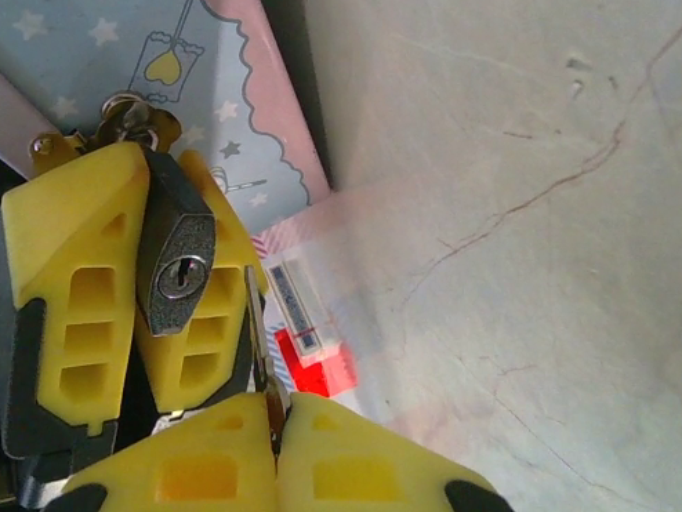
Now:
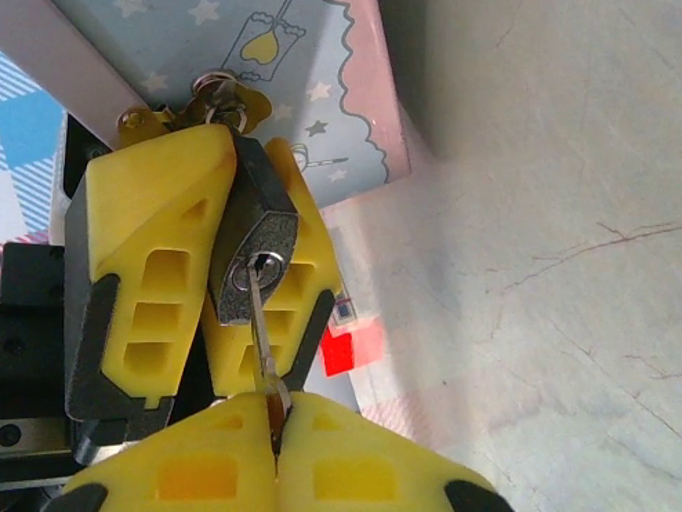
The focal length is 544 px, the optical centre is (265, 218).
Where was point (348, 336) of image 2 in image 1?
[318, 365]
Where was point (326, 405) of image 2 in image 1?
on the gripper
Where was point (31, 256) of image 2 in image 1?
out of view
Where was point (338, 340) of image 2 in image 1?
[310, 369]
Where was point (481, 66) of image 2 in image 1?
[351, 93]
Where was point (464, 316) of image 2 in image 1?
[391, 330]
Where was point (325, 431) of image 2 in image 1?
on the gripper
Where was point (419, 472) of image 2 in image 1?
on the gripper
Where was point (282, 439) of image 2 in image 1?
on the gripper
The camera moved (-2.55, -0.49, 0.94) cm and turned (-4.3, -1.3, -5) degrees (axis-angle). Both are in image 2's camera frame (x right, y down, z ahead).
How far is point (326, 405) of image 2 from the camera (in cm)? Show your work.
Match in image 1: it moves with the camera, so can't triangulate
Depth ≈ 8.4 cm
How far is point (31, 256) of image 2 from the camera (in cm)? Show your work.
Match in image 1: out of view, so can't triangulate
Depth ≈ 16.6 cm
